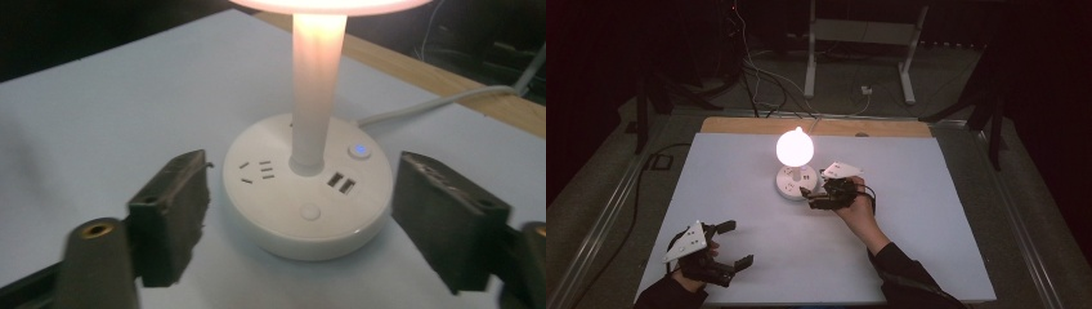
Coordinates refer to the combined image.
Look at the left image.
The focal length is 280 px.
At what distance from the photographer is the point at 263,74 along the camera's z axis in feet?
1.072

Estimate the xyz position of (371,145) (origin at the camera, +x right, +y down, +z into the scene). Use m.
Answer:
(0.072, -0.006, 0.203)

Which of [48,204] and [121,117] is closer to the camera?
[48,204]

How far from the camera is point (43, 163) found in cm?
23.2

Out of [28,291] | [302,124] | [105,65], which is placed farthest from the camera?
[105,65]

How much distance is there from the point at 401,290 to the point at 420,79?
0.899 feet

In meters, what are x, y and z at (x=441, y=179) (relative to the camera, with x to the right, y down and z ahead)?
(0.048, 0.007, 0.079)

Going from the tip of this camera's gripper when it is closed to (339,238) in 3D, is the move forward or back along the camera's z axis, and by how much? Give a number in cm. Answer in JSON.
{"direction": "forward", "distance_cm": 4.4}

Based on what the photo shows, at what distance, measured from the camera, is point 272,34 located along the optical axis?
0.401 metres

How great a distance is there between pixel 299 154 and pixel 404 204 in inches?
3.46

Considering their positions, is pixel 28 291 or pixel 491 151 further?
pixel 491 151

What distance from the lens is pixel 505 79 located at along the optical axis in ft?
4.650

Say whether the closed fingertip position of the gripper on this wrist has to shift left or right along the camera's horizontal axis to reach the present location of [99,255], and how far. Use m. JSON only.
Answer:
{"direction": "left", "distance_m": 0.044}

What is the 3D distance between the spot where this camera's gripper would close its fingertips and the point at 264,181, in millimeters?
71

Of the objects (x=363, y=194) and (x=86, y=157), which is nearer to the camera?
(x=363, y=194)

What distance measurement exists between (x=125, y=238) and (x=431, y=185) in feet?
0.267

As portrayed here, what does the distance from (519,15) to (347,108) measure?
1547 mm

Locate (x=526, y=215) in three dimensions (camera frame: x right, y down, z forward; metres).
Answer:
(0.178, 0.043, 0.196)

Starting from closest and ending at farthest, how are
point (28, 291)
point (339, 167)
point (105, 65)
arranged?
point (28, 291), point (339, 167), point (105, 65)

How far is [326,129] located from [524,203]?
0.167 m

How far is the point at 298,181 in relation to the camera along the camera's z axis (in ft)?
0.594

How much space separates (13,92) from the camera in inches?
11.91

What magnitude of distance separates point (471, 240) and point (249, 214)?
0.382ft

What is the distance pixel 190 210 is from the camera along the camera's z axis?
8.1cm

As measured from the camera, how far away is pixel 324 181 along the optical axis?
18.1 cm

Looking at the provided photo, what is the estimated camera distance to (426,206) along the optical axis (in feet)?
0.270

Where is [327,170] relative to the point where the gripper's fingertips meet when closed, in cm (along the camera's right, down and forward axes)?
(2.8, 0.4, 7.5)
